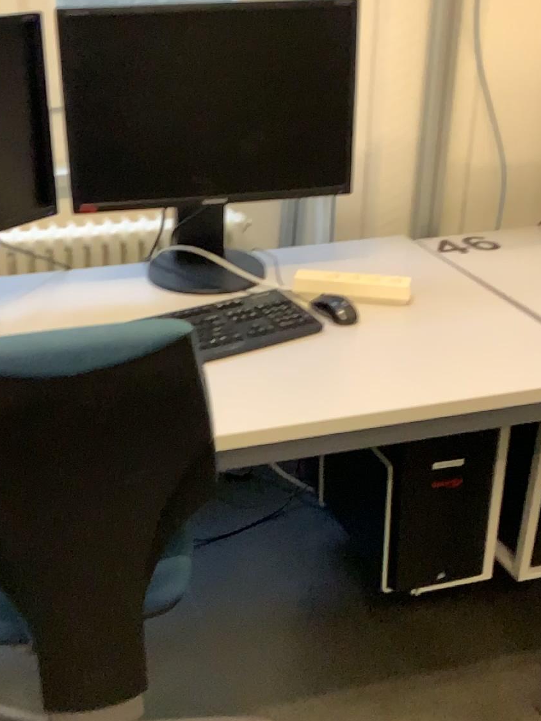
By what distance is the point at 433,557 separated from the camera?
2033 mm

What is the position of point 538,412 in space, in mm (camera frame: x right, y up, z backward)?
(445, -89, -1718)

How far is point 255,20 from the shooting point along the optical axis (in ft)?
6.22

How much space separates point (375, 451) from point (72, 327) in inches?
34.0

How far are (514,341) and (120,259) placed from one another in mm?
959

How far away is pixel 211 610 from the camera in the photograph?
2240 millimetres

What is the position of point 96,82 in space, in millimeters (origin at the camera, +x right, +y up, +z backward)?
(-316, 506, -1856)

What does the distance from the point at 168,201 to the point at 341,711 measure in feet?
3.44

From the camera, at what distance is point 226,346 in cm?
177

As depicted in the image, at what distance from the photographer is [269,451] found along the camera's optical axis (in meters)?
1.52

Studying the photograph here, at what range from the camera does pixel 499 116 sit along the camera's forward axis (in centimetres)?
243

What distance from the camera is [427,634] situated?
2203 millimetres

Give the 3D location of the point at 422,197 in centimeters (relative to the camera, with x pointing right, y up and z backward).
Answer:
(35, 38, -239)

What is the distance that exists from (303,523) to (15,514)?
1.38 meters

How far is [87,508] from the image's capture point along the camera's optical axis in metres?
1.30

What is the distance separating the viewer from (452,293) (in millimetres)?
2036
